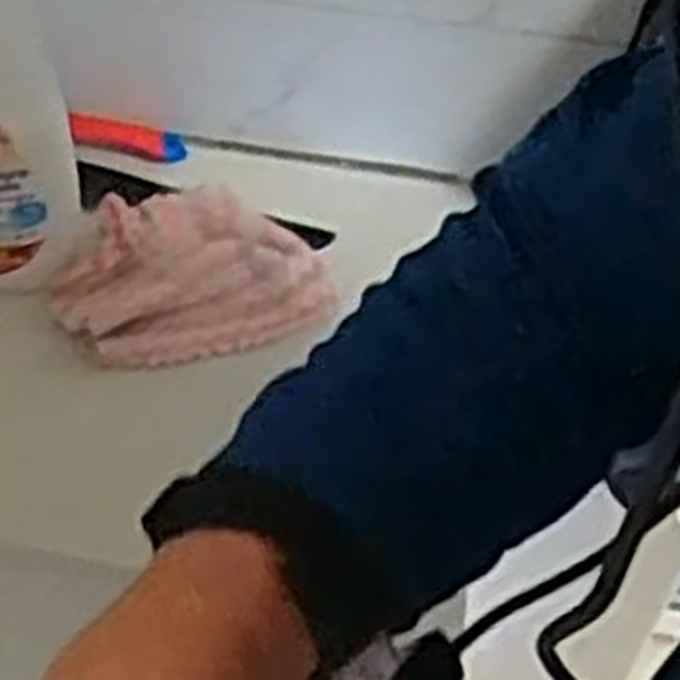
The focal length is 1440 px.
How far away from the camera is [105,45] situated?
82.1cm

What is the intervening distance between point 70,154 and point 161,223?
0.081m

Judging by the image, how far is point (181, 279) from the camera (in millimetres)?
809

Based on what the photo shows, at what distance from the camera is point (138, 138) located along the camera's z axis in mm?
876

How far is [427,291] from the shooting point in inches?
16.99

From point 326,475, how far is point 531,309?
7.5 cm

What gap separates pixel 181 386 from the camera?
79.1cm

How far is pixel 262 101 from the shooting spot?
2.843 ft

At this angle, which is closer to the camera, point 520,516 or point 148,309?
point 520,516

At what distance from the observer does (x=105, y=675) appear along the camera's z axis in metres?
0.345

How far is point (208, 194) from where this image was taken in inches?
33.75

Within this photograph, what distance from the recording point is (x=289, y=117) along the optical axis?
87.5cm

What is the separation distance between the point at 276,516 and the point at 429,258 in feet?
0.313

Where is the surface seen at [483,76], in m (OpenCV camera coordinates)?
(0.081, -0.150, 0.825)

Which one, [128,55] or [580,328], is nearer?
[580,328]

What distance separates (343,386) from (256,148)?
1.623ft

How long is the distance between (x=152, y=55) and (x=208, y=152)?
0.271 feet

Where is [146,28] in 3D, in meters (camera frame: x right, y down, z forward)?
(-0.111, -0.180, 0.817)

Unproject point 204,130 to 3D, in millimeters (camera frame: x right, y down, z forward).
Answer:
(-84, -130, 884)

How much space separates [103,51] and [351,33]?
5.68 inches

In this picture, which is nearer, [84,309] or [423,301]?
[423,301]
